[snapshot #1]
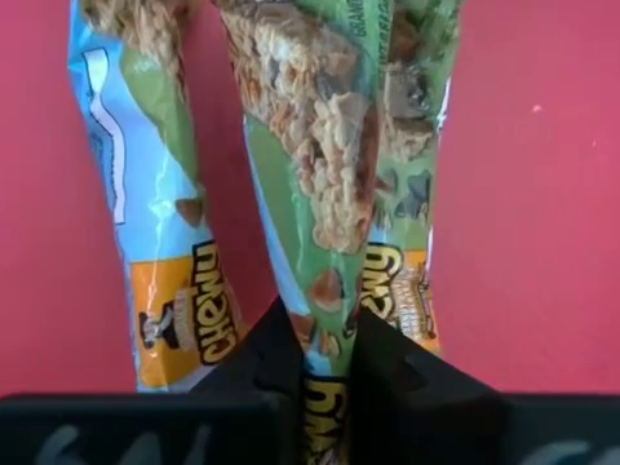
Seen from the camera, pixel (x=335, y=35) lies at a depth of 0.067 m.
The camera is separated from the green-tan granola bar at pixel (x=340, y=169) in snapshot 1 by 0.069 m.
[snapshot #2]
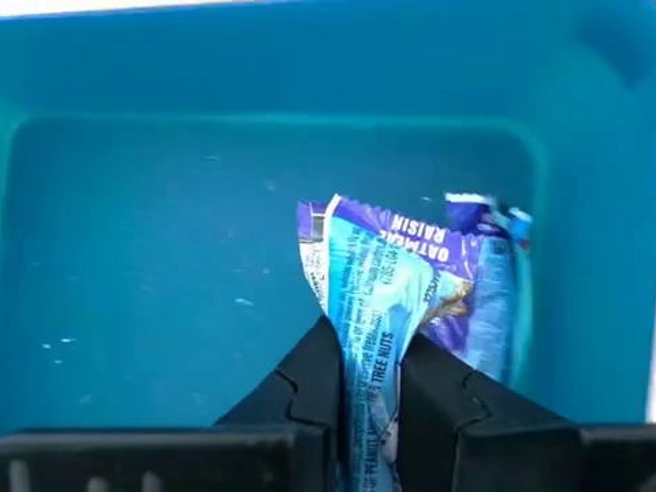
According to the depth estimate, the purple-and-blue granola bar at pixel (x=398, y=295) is 0.087 m from the camera.
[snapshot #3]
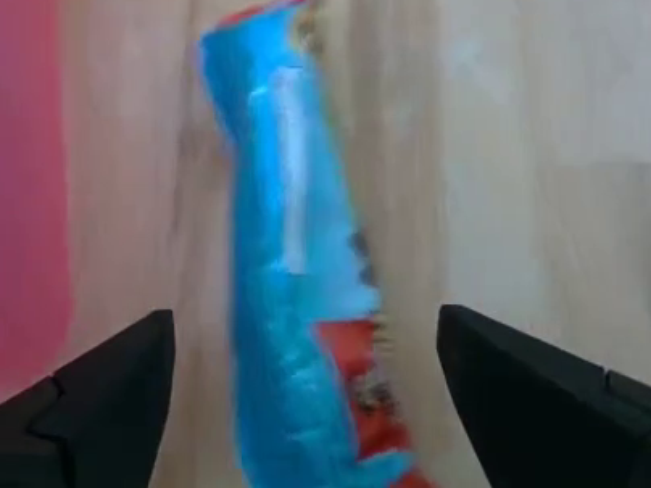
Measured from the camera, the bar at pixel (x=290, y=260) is 0.102 m away.
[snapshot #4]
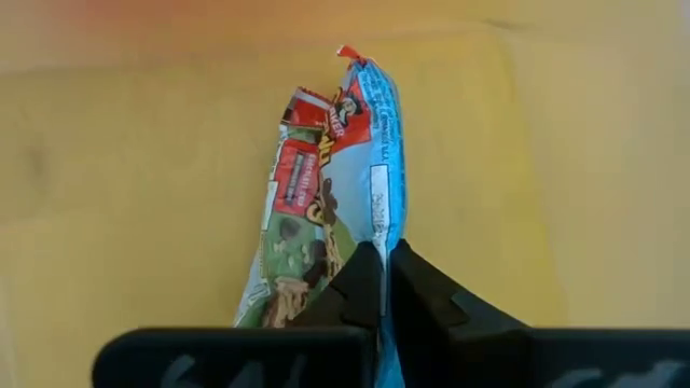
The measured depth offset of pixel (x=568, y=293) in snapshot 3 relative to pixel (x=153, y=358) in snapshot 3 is 0.044 m.
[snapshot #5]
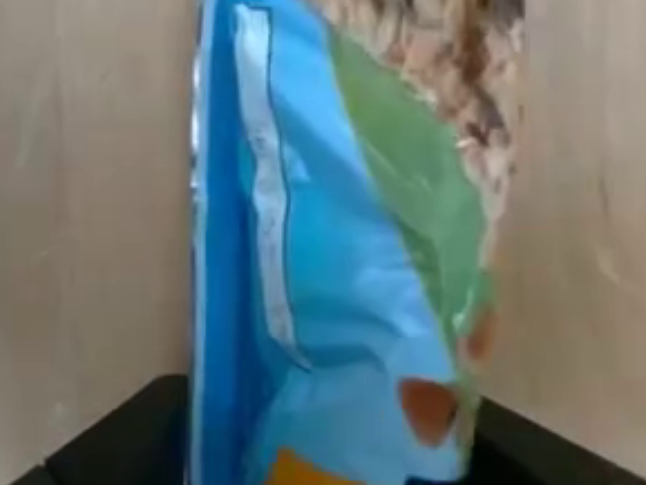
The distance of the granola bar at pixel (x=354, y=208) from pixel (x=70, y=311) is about 0.047 m.
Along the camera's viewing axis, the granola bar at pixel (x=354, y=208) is 0.070 m out.
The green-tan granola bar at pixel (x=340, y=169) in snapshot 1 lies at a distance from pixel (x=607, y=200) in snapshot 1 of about 0.127 m.
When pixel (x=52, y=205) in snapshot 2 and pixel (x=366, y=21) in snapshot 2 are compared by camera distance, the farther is pixel (x=52, y=205) in snapshot 2.
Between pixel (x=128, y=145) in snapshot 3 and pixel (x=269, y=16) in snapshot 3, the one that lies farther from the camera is pixel (x=128, y=145) in snapshot 3.
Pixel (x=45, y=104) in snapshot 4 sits 0.132 m from the camera.
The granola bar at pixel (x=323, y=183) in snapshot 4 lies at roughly 0.115 m from the camera.
